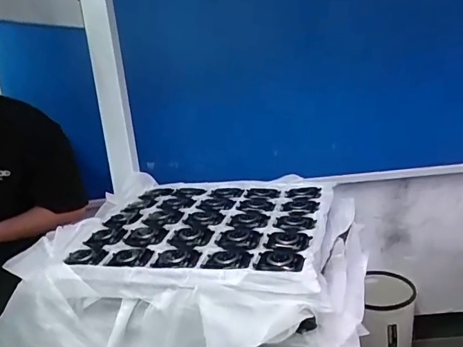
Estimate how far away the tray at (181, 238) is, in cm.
53.3
